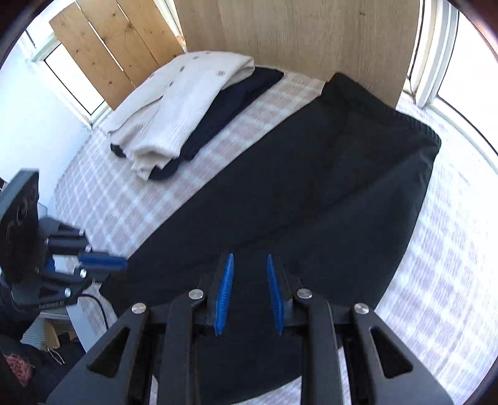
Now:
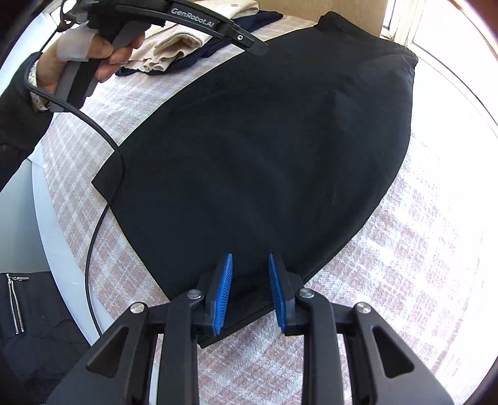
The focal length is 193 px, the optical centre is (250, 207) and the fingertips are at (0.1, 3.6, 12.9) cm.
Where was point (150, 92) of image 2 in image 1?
[138, 204]
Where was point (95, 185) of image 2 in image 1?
[102, 292]
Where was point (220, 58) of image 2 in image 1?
[201, 167]
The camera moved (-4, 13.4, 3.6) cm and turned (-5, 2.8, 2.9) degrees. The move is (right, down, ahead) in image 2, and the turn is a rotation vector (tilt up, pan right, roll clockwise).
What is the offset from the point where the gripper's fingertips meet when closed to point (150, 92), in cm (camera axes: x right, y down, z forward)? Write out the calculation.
Same point in image 1: (138, 204)
Lens distortion: too large to triangulate
Estimated depth ≈ 19.4 cm
Right of the camera ≈ -13.1 cm
Down from the camera ≈ -15.1 cm
Offset = (right, down, depth) − fingertips = (-13.1, -15.1, 19.4) − (0.1, 3.6, 12.9) = (-13.2, -18.7, 6.5) cm
Would closing now pinch that exact spot? no
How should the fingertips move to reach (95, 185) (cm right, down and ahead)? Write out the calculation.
Same point in image 1: (102, 292)
Lens distortion: too large to triangulate
Estimated depth ≈ 15.6 cm
Right of the camera ≈ -16.6 cm
Down from the camera ≈ -2.4 cm
Offset = (right, down, depth) − fingertips = (-16.6, -2.4, 15.6) − (0.1, 3.6, 12.9) = (-16.7, -6.0, 2.7) cm
Would closing now pinch that exact spot? no
